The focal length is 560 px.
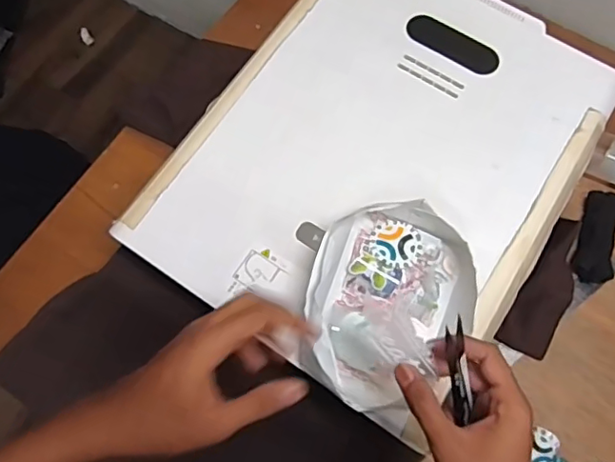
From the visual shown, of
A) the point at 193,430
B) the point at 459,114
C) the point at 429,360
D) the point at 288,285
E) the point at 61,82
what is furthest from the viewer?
the point at 61,82

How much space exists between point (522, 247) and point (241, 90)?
0.367 meters

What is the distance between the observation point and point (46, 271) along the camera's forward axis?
818 millimetres

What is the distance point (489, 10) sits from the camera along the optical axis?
0.705 m

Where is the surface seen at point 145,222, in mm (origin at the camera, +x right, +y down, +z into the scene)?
(-179, -11, 627)

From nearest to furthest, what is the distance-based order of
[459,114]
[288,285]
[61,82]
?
1. [288,285]
2. [459,114]
3. [61,82]

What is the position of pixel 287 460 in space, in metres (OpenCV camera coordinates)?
(-0.023, 0.267, 0.690)

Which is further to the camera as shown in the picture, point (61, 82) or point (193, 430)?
point (61, 82)

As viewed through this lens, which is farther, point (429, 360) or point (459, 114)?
point (459, 114)

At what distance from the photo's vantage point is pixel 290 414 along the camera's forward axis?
27.53 inches

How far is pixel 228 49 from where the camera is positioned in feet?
2.899

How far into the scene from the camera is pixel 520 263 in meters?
0.610

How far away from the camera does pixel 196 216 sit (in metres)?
0.626

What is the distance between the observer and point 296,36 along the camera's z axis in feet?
2.246

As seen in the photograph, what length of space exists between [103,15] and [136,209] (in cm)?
148.9

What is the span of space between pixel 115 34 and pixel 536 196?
5.302 feet

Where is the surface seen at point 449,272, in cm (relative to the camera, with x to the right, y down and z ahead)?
(14.9, 4.2, 59.5)

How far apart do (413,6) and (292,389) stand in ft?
1.666

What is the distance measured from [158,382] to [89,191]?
50.6 cm

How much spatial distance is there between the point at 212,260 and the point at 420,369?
0.854ft

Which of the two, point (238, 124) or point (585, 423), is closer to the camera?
point (238, 124)

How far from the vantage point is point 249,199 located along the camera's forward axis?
2.070 feet

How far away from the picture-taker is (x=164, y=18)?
1854 millimetres
